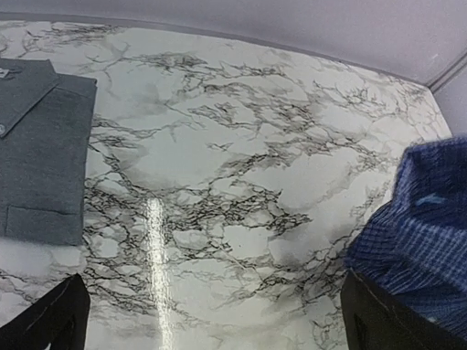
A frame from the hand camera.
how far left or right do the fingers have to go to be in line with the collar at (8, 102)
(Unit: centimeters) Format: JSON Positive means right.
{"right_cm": -23.3}
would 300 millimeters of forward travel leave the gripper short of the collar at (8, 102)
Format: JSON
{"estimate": false}
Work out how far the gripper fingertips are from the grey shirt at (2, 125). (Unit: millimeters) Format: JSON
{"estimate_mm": 306}
